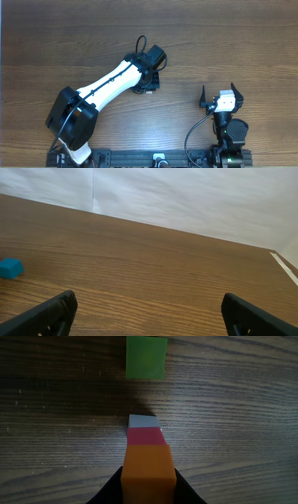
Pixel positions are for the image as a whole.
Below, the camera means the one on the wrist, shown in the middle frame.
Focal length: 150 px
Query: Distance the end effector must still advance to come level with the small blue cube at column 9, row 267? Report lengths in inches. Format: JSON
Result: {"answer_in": 6.0}
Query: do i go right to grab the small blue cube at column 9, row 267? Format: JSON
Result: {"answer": false}
